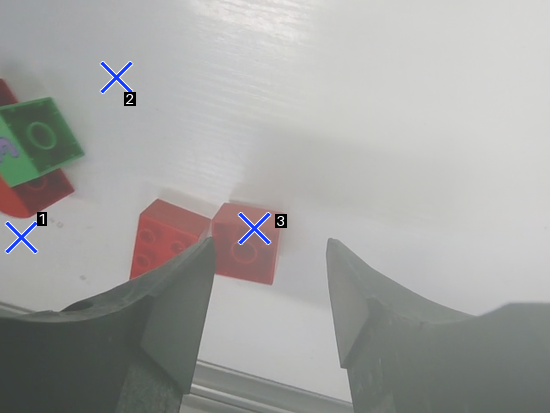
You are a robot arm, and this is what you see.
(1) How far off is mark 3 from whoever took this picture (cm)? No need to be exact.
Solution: ~15 cm
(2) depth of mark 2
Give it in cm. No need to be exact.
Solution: ~15 cm
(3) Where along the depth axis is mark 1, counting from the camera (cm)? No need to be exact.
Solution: ~21 cm
